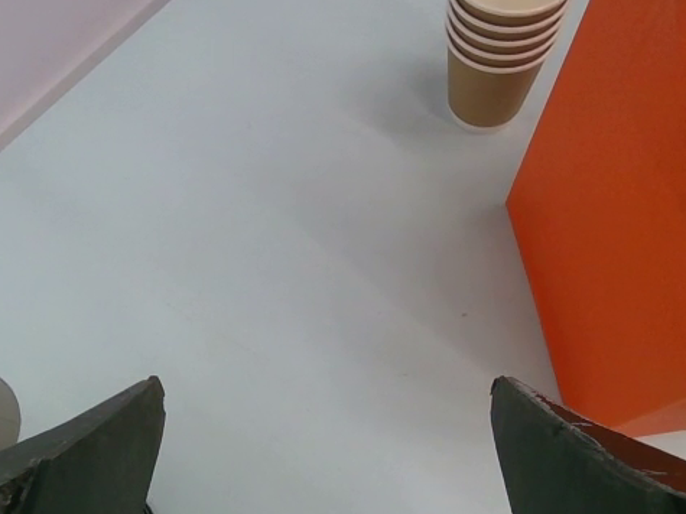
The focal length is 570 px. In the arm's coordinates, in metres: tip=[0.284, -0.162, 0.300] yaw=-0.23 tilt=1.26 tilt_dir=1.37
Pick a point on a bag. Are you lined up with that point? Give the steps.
Bag: pixel (649, 199)
Spot straight below the gripper: (367, 491)
Error right in the picture ≈ 0.146 m
Error up in the picture ≈ 0.115 m
Picture right, in the arm's axes = (cos(yaw), sin(yaw)) = (cos(-0.23), sin(-0.23)) = (0.974, -0.228)
Picture up, in the arm's axes = (-sin(yaw), cos(yaw)) = (0.228, 0.974)
Move = error right × picture right + error up × picture up = 0.146 × (0.974, -0.228) + 0.115 × (0.228, 0.974) = (0.168, 0.079) m
Goal = tip + move = (0.284, -0.162) + (0.168, 0.079) = (0.452, -0.083) m
Length of the move = √(0.168² + 0.079²) = 0.186 m
Lined up (within 0.02 m)? 0.186 ≥ 0.02, so no
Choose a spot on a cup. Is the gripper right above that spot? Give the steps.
Cup: pixel (504, 0)
Spot straight below the gripper: (367, 491)
Error right in the picture ≈ 0.110 m
Error up in the picture ≈ 0.311 m
Picture right, in the arm's axes = (cos(yaw), sin(yaw)) = (cos(-0.23), sin(-0.23)) = (0.974, -0.228)
Picture up, in the arm's axes = (-sin(yaw), cos(yaw)) = (0.228, 0.974)
Move = error right × picture right + error up × picture up = 0.110 × (0.974, -0.228) + 0.311 × (0.228, 0.974) = (0.178, 0.278) m
Goal = tip + move = (0.284, -0.162) + (0.178, 0.278) = (0.462, 0.116) m
Length of the move = √(0.178² + 0.278²) = 0.330 m
Lined up (within 0.02 m)? 0.330 ≥ 0.02, so no
